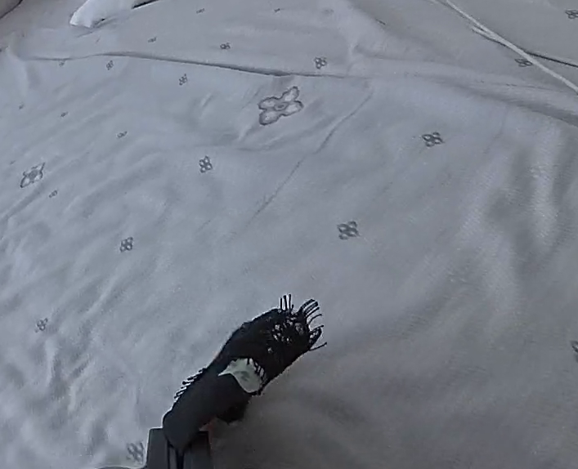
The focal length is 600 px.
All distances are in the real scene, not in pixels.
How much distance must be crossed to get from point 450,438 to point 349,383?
0.185ft

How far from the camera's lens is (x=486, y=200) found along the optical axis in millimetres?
314

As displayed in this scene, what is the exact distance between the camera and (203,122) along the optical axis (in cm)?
49.4

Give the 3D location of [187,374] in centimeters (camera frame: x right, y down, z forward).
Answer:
(-5.3, 7.4, 31.4)

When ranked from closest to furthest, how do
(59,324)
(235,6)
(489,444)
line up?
(489,444), (59,324), (235,6)

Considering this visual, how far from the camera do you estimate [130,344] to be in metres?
0.347

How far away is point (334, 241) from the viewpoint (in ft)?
1.115

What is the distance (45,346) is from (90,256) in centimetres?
8.1

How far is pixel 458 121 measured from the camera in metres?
0.369

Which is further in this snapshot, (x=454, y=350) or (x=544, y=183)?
(x=544, y=183)

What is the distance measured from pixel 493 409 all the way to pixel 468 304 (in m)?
0.056

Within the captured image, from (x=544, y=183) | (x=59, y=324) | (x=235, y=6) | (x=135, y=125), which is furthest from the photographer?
(x=235, y=6)

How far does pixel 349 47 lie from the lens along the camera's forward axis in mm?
485

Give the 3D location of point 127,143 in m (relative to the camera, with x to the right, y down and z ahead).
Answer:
(-0.142, -0.083, 0.530)

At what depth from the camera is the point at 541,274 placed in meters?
0.270

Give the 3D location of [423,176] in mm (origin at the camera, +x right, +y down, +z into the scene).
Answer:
(78, -34, 348)

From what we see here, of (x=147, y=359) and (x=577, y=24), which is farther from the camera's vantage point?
(x=577, y=24)

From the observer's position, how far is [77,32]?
872 mm

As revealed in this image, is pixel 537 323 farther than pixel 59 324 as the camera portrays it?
No

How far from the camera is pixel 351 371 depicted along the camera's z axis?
0.907 feet

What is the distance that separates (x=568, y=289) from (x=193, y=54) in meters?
0.463

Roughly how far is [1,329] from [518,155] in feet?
1.216

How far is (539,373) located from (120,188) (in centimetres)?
35.6
